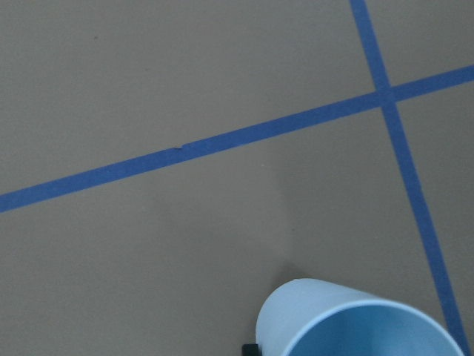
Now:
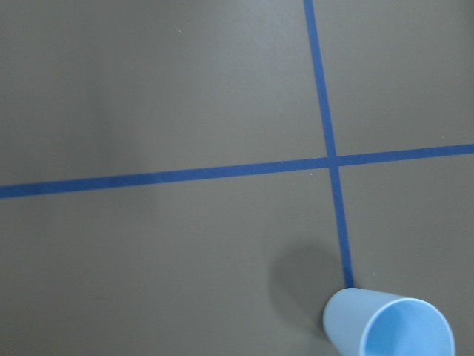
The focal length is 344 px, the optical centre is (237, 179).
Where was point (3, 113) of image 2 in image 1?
out of view
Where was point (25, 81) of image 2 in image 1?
out of view
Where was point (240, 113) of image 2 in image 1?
out of view
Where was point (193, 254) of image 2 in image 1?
out of view
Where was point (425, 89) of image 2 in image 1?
out of view
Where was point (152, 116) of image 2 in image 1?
out of view
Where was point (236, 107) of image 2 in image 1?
out of view
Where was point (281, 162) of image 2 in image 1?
out of view
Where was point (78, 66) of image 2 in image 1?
out of view
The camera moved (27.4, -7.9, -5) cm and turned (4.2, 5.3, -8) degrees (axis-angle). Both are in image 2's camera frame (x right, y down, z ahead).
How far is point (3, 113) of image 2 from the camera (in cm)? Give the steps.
Match in image 1: out of view, so can't triangulate
Depth ≈ 31.1 cm
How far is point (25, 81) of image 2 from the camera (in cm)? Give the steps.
Match in image 1: out of view, so can't triangulate
Depth ≈ 31.7 cm
